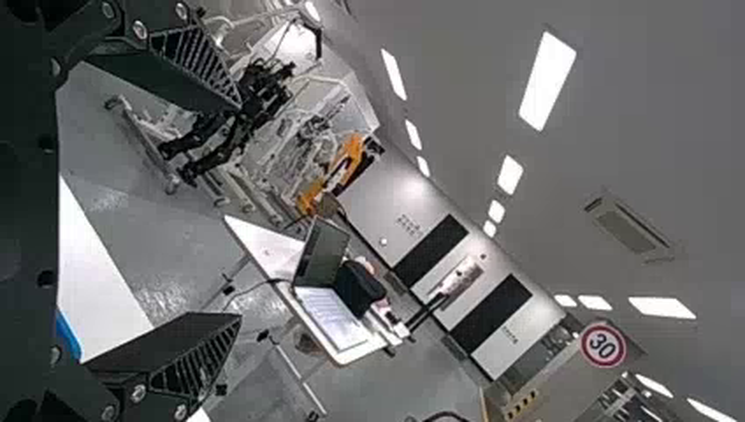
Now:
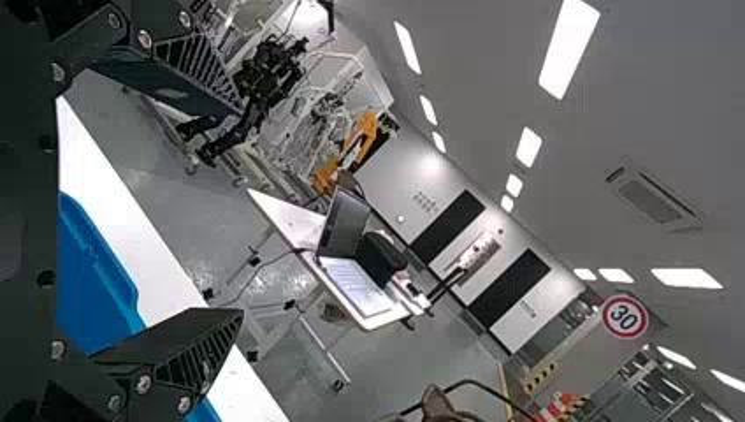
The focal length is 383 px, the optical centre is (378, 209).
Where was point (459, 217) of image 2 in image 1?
[442, 241]
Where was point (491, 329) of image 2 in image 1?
[472, 355]
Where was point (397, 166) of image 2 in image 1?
[382, 188]
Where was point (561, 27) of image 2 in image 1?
[540, 63]
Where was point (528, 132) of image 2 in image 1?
[509, 161]
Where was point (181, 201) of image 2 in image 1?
[159, 221]
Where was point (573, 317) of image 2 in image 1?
[554, 343]
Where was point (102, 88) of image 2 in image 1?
[84, 104]
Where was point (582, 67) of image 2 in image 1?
[560, 101]
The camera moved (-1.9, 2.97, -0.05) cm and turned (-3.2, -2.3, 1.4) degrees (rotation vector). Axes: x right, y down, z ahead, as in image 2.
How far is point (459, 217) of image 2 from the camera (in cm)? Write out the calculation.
Match in image 1: (442, 241)
Lens distortion: small
Corrected for the turn = (442, 241) rotated by (3.2, 2.3, -1.4) degrees = (458, 218)
Disparity in x = 458 - 459 = -1 px, too small to triangulate
Estimated depth ≈ 900.9 cm
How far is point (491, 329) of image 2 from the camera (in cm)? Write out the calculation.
Match in image 1: (472, 355)
Lens distortion: small
Corrected for the turn = (472, 355) rotated by (3.2, 2.3, -1.4) degrees = (490, 330)
Disparity in x = 490 - 491 = -1 px, too small to triangulate
Estimated depth ≈ 894.3 cm
